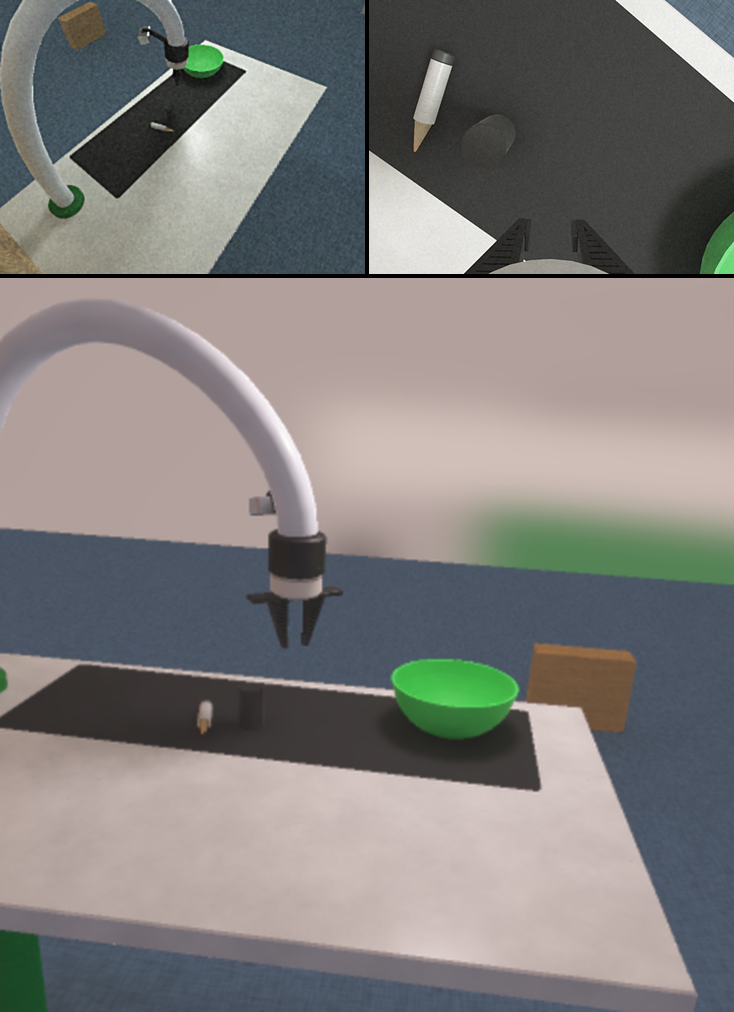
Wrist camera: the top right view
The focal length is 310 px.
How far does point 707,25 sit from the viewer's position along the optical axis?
3.150ft

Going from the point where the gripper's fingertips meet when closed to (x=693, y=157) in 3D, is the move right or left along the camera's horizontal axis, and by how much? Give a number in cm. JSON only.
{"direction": "right", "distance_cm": 12.5}

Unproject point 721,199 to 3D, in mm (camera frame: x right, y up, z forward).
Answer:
(154, -57, 281)

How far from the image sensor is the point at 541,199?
0.923 ft

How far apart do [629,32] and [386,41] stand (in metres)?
0.201

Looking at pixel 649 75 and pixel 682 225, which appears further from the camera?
pixel 682 225

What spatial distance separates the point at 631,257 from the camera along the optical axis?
0.958ft

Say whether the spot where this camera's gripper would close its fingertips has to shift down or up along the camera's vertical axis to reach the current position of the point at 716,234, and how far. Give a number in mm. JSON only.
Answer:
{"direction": "down", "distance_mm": 30}

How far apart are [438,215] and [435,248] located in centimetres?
3.4

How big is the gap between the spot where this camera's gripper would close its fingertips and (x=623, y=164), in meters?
0.131

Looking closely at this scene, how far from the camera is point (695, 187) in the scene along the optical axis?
279 mm

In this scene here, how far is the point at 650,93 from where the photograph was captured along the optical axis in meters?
0.263

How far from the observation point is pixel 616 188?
0.279 metres

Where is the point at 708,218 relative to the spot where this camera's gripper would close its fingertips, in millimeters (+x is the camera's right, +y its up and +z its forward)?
(144, -27, 122)

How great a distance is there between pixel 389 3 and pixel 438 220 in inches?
7.49

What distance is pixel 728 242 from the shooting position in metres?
0.220

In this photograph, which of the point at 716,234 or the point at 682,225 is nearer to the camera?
the point at 716,234

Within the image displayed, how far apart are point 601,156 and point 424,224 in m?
0.176

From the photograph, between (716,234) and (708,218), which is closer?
(716,234)

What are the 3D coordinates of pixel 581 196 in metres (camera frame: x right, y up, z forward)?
(0.027, -0.053, 0.281)

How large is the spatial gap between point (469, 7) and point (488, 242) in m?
0.207

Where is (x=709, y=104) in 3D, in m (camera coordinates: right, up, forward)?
(0.135, 0.028, 0.265)

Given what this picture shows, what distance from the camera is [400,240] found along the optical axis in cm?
29.1

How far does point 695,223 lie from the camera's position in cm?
28.6

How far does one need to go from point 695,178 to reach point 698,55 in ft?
0.350
